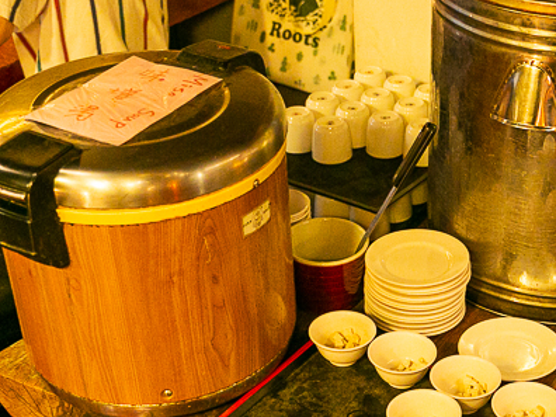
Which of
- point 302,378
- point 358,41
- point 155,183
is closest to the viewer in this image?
point 155,183

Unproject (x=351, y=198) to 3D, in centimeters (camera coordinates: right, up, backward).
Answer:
(17, 2, -230)

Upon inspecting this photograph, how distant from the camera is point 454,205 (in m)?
2.05

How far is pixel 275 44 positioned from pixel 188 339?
2.12 meters

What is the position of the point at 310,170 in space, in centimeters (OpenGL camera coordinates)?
(8, 9, -246)

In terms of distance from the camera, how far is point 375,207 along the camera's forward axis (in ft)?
7.40

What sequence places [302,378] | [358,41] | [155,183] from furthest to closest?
[358,41] → [302,378] → [155,183]

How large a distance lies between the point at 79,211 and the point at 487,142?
0.80m

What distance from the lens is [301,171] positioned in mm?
2460

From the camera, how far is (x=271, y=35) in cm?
364

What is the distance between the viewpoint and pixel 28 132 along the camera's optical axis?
5.32 feet

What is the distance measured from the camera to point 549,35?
174 cm

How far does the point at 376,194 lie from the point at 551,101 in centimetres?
61

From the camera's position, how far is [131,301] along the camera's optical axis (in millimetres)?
1588

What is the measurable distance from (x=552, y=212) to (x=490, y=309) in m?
0.27

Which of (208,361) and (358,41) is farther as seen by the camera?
(358,41)

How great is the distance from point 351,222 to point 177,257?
2.21 feet

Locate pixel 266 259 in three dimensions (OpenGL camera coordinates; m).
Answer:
(-0.02, -0.09, -1.71)

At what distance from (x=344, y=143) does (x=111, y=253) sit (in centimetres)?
105

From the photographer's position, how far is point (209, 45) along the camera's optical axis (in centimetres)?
197

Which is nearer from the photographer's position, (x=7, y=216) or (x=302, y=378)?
(x=7, y=216)

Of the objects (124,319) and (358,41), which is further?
(358,41)

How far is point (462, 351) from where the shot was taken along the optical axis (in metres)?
1.93
